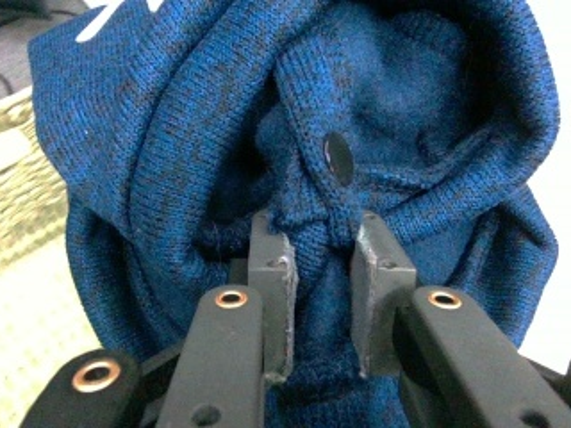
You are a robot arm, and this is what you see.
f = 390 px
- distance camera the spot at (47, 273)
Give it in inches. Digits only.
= 12.2
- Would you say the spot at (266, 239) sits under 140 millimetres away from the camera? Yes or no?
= yes
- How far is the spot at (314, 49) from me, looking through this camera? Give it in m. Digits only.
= 0.085
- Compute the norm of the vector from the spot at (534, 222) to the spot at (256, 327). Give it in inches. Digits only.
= 3.4
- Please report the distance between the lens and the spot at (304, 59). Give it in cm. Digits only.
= 8.4
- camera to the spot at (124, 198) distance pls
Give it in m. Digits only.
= 0.086
